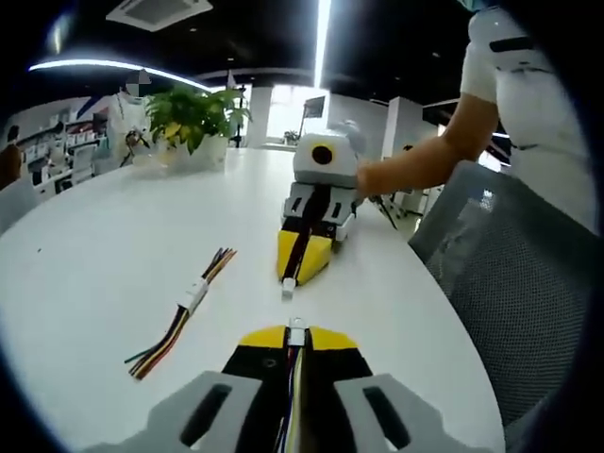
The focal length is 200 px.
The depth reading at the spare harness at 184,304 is 12.2 centimeters.
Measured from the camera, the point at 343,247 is 24.4 centimeters away.
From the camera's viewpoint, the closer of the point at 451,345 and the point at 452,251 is the point at 451,345.
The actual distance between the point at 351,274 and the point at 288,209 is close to 9.6 centimeters.
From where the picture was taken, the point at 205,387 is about 4.5 centimeters away.
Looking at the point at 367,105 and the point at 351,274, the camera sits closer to the point at 351,274.
